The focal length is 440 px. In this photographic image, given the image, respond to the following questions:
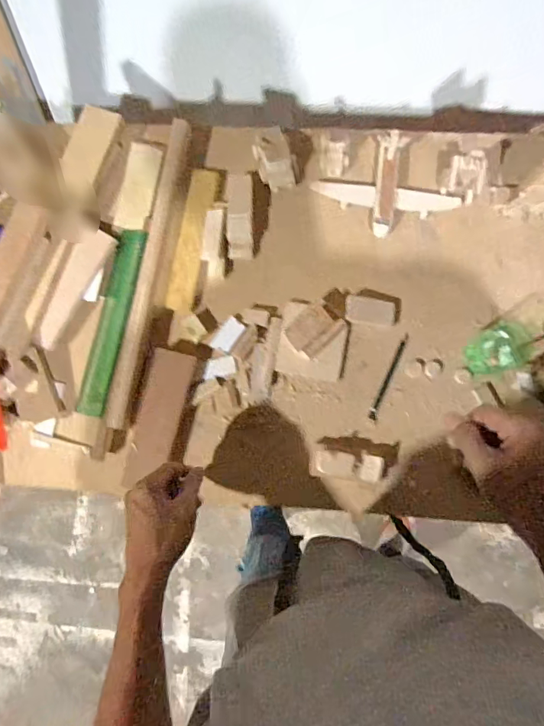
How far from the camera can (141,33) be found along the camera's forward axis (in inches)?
36.48

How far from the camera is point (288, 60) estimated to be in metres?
0.95

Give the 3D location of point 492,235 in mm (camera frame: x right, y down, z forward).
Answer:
(294, -168, 610)

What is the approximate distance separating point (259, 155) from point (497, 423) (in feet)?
1.52

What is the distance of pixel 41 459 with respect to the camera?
597 mm

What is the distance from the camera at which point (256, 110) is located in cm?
100.0

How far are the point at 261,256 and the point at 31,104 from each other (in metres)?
0.76

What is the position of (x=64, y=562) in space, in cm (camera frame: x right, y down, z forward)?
(-64.9, 62.7, 133.9)

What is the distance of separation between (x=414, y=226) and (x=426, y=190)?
0.05 m

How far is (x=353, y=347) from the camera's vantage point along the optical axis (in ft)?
1.96

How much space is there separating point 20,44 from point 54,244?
0.62m

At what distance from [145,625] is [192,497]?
13.2 cm

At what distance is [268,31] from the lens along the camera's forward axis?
3.027 ft

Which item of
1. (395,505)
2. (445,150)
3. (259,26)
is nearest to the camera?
(395,505)

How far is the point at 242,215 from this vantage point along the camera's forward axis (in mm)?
612

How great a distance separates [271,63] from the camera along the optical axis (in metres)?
0.95

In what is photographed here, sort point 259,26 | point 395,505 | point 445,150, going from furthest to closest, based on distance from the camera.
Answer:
point 259,26 > point 445,150 > point 395,505

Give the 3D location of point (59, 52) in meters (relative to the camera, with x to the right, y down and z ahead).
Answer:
(-0.436, -0.631, 0.942)

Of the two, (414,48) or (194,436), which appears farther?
(414,48)

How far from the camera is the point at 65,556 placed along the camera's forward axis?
52.68 inches

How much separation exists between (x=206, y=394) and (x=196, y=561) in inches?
36.62
